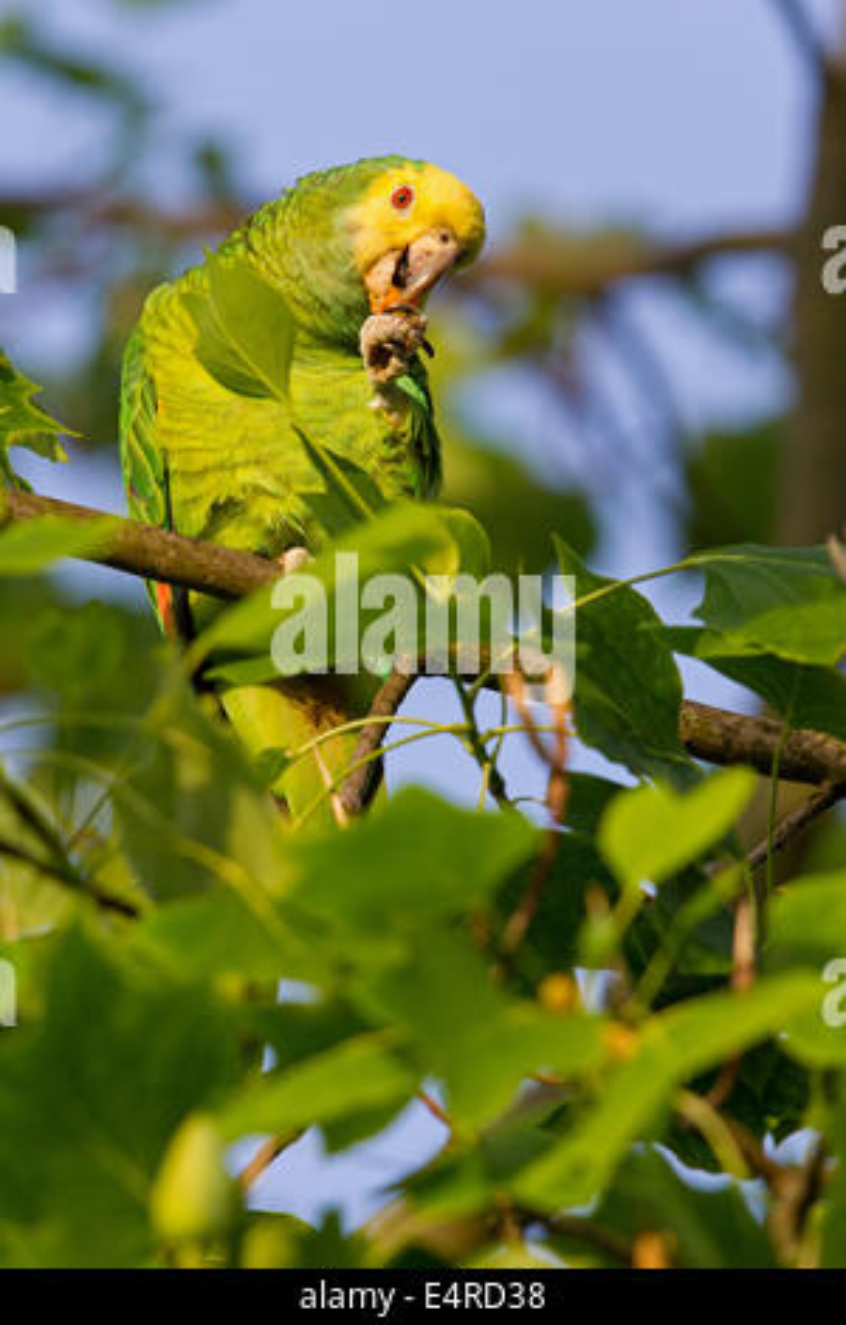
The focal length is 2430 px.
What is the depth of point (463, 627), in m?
1.347
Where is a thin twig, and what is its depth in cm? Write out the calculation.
Position in the image: (554, 807)
Edge pixels: (506, 962), (554, 669)
Size in pixels = √((554 - 506)² + (962 - 669)²) = 297 px
True size ≈ 14.5 cm
Distance from the camera = focal length × true size / size in pixels = 2430 × 14.5 / 297 = 118.6 cm
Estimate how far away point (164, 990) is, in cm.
116.8
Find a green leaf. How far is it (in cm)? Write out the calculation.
Position in the image: (658, 1083)
Edge pixels: (520, 1199), (807, 974)
Size in pixels = √((807 - 520)² + (1199 - 974)²) = 365 px
True size ≈ 16.6 cm
Distance from the camera = focal length × true size / size in pixels = 2430 × 16.6 / 365 = 110.5 cm
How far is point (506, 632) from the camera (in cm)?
136.8
